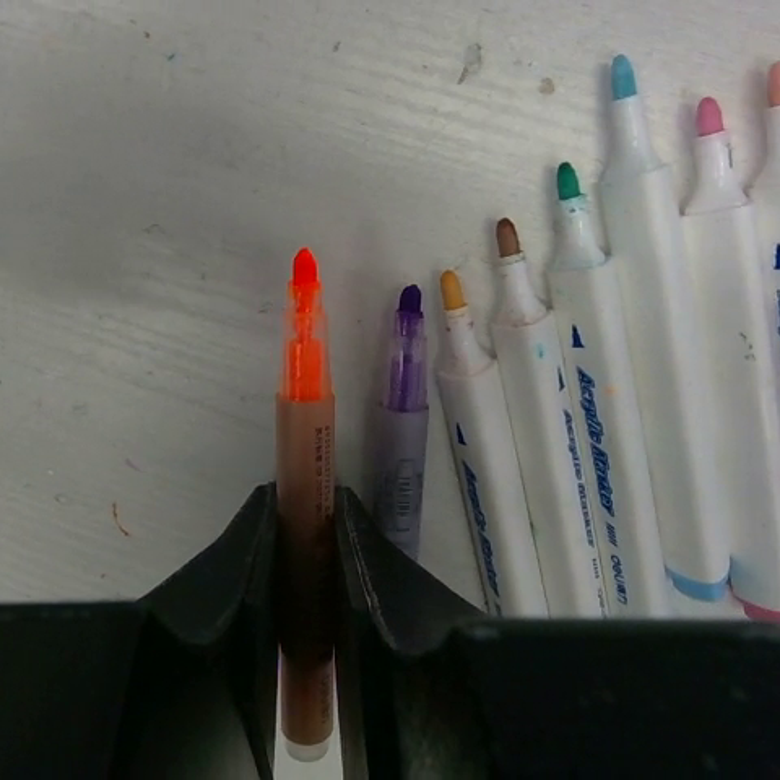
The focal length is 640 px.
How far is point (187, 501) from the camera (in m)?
0.16
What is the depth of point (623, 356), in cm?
12.6
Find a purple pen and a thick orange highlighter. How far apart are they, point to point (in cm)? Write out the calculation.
Purple pen: pixel (405, 413), depth ≈ 13.9 cm
Thick orange highlighter: pixel (307, 608), depth ≈ 12.4 cm
Offset across the image ≈ 4.3 cm
Depth offset = 13.9 - 12.4 = 1.5 cm
Total distance = √(offset across the image² + depth offset²) = √(4.3² + 1.5²) = 4.6 cm
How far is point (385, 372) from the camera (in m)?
0.14
